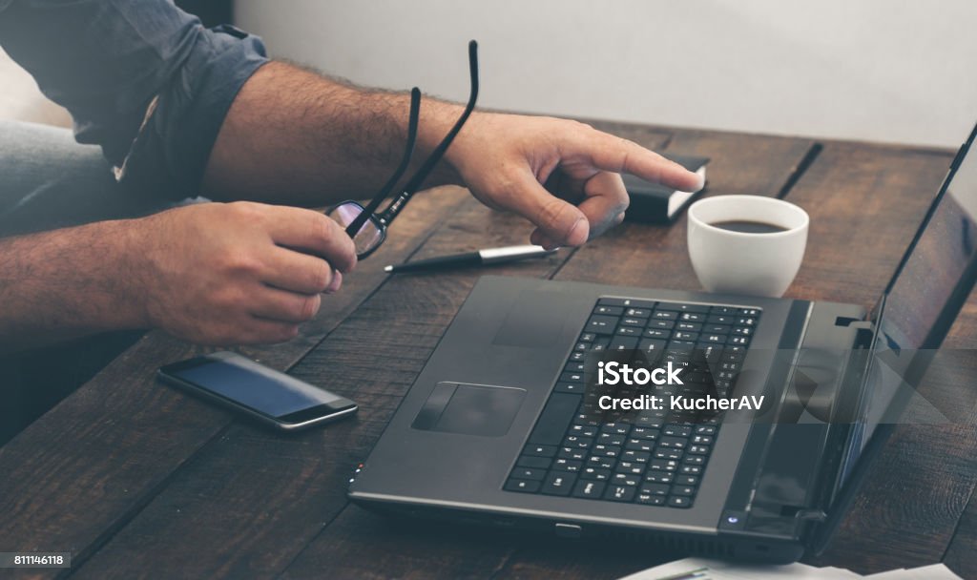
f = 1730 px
The eyeglasses located at (377, 221) from the laptop keyboard located at (633, 435), distance (feet)? A rough figure will do.
1 foot
